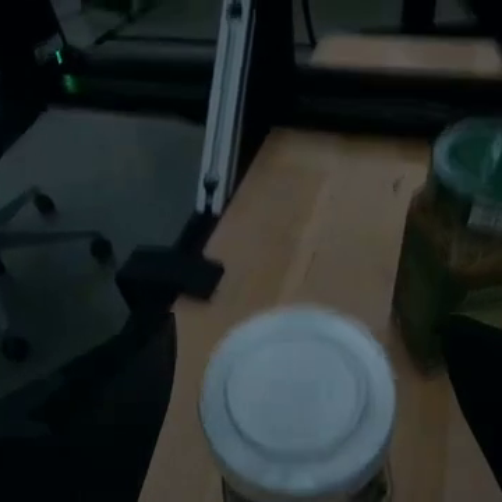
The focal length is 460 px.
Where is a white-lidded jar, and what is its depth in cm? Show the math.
Pixel: (299, 402)
Edge pixels: (198, 402), (395, 402)
Span in the image = 395 - 198 = 197 px
Physical span ~ 4.3 cm
Depth = focal length * physical span / span in the image = 460 * 4.3 / 197 = 10.0 cm
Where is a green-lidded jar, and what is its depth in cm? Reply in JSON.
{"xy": [480, 229], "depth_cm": 14.8}
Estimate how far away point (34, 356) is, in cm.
119.0
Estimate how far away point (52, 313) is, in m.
1.286
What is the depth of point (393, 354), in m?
0.223
